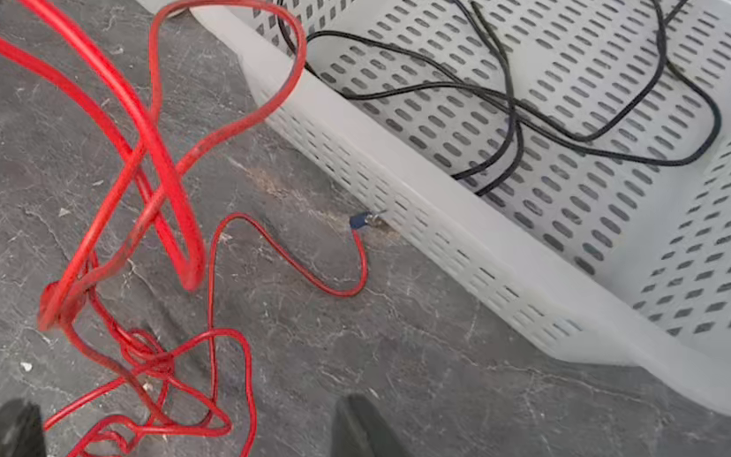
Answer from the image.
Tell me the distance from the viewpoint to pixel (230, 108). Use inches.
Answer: The distance from the camera to pixel (230, 108) is 13.7 in.
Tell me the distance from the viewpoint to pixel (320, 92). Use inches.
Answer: The distance from the camera to pixel (320, 92) is 9.2 in.
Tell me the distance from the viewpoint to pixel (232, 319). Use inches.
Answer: The distance from the camera to pixel (232, 319) is 11.7 in.
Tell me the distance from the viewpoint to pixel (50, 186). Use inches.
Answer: The distance from the camera to pixel (50, 186) is 11.9 in.
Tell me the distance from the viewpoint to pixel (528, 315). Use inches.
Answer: The distance from the camera to pixel (528, 315) is 11.3 in.
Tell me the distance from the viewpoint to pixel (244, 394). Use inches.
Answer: The distance from the camera to pixel (244, 394) is 11.2 in.
